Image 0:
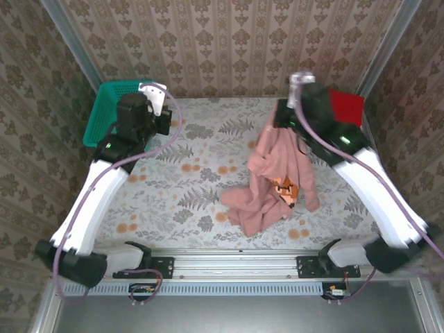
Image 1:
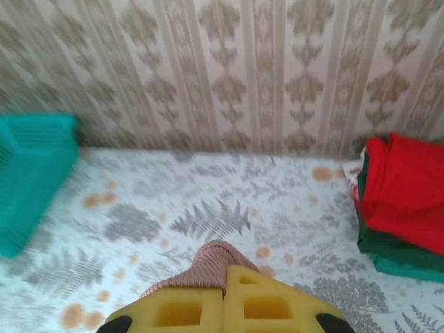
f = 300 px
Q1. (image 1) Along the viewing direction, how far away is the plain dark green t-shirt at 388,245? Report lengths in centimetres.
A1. Around 43.0 centimeters.

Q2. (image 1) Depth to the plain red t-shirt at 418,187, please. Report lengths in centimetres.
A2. Estimated at 45.6 centimeters.

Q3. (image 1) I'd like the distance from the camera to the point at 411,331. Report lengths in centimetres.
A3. Estimated at 41.6 centimeters.

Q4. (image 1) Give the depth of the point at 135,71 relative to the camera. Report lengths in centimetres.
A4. 58.1 centimeters, roughly.

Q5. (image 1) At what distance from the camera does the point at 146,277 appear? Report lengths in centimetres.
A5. It's roughly 52.1 centimeters from the lens.

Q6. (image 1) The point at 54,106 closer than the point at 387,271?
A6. No

